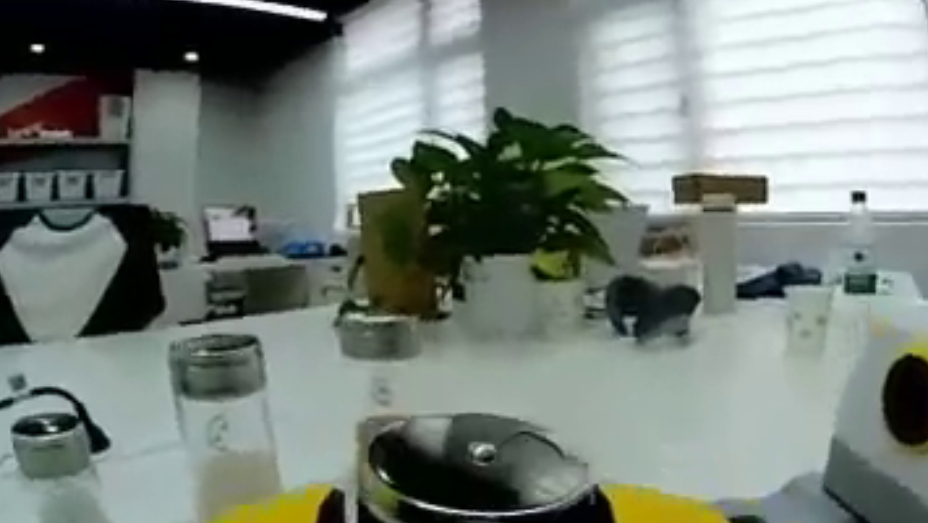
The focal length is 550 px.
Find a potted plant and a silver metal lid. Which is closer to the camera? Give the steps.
Potted plant: pixel (513, 194), depth ≈ 81.9 cm
Silver metal lid: pixel (223, 364), depth ≈ 25.7 cm
Comparison: 25.7 < 81.9
Closer to the camera: silver metal lid
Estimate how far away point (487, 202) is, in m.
0.836
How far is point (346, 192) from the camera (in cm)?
414.9
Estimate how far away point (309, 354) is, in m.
0.771
